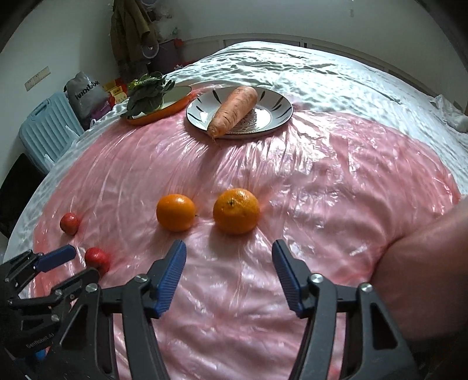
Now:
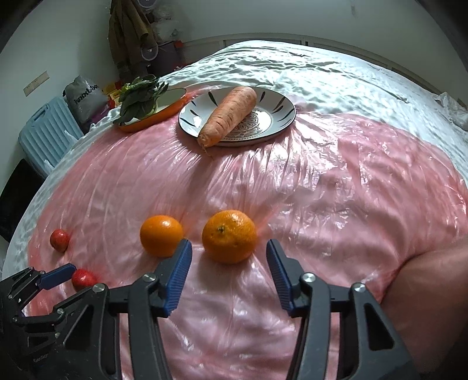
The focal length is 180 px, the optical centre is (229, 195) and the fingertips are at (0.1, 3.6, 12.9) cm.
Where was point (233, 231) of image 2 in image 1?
[241, 203]
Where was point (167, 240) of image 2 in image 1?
[182, 214]
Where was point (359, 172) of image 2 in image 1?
[347, 161]
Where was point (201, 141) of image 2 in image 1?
[211, 132]
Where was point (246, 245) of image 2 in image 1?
[252, 217]
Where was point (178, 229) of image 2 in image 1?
[192, 205]
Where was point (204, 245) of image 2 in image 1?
[215, 219]
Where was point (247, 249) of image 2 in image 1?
[252, 221]
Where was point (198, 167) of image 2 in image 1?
[206, 155]
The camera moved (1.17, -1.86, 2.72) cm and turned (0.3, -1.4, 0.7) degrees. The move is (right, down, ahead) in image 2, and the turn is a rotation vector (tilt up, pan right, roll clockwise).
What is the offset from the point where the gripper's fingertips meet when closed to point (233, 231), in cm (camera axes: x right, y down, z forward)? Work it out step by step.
Same point in image 1: (241, 203)
Lens distortion: small
With the camera's turn undone = (241, 203) rotated by (-0.3, 1.4, -0.7) degrees = (246, 204)
Parallax in y = 204 - 231 = -27 px
Pixels from centre = 204 - 195 = 9 px
Depth = (focal length · move down - pixels from centre · move ahead) / parallax = (180 · (-1.86) - 9 · 2.72) / (-27) = (-334.8 - 24.48) / (-27) = -359.28 / (-27) = 13.3 cm
Right of the camera = (x - centre x) · depth / focal length = (233 - 229) · 13.3 / 180 = 0.3 cm
Down from the camera = (y - centre y) · depth / focal length = (231 - 195) · 13.3 / 180 = 2.7 cm
From the fingertips = (right, down, depth) - fingertips = (0.3, 2.7, 13.3) - (0.1, 3.6, 12.9) = (0.2, -0.9, 0.4) cm
Between the fingers? maybe
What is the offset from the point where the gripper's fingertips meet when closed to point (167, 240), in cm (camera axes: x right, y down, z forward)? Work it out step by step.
Same point in image 1: (182, 214)
Lens distortion: too large to triangulate
Depth ≈ 14.4 cm
Right of the camera ≈ -5.3 cm
Down from the camera ≈ 3.8 cm
From the fingertips = (right, down, depth) - fingertips = (-5.3, 3.8, 14.4) - (0.1, 3.6, 12.9) = (-5.4, 0.2, 1.5) cm
Between the fingers? no
